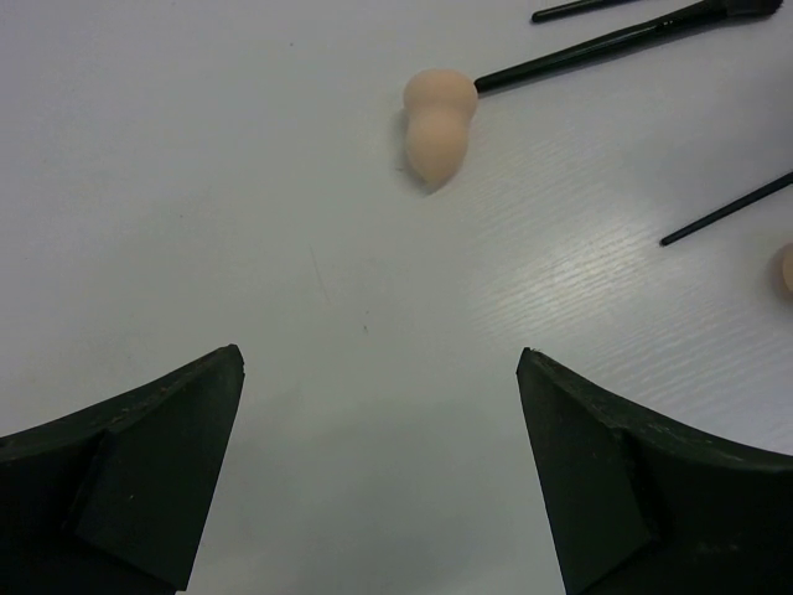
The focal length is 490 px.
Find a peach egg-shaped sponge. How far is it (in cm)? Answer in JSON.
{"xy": [441, 98], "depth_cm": 24.8}
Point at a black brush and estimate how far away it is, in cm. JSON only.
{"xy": [617, 44], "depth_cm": 26.8}
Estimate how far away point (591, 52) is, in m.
0.270
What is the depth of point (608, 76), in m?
0.273
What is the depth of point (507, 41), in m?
0.284
